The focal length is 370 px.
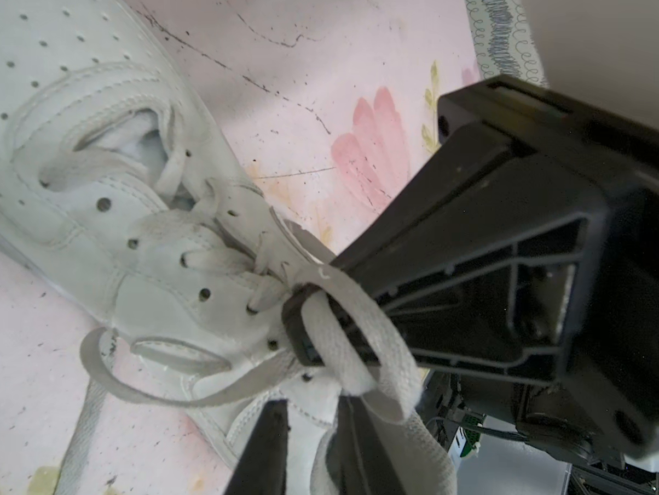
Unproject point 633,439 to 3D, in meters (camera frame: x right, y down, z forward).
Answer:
(0.076, 0.044, 0.101)

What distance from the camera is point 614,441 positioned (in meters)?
0.106

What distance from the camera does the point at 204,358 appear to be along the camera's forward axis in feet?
0.394

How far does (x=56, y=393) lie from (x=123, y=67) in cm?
13.3

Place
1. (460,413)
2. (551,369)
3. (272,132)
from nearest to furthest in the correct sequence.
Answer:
(551,369) → (272,132) → (460,413)

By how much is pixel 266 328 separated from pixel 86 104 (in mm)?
83

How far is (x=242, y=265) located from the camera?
11.8 centimetres

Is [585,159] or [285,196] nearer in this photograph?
[585,159]

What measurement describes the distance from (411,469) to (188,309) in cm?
12.5

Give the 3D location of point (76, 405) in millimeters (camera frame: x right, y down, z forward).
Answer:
(-113, 65, 166)

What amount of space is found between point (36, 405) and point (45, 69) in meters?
0.130

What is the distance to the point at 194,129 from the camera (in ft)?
0.451

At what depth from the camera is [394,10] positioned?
12.80 inches

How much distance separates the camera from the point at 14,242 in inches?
4.36

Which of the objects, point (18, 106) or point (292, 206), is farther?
point (292, 206)

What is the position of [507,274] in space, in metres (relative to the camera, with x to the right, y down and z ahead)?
(0.048, 0.006, 0.103)

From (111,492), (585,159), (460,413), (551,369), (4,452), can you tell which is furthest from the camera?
(460,413)

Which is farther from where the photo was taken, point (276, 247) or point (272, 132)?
point (272, 132)

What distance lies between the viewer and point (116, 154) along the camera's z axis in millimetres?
104

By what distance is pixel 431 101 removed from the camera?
382 millimetres

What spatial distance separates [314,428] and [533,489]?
68.4 cm

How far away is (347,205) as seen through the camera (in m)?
0.292

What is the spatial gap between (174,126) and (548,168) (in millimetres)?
109
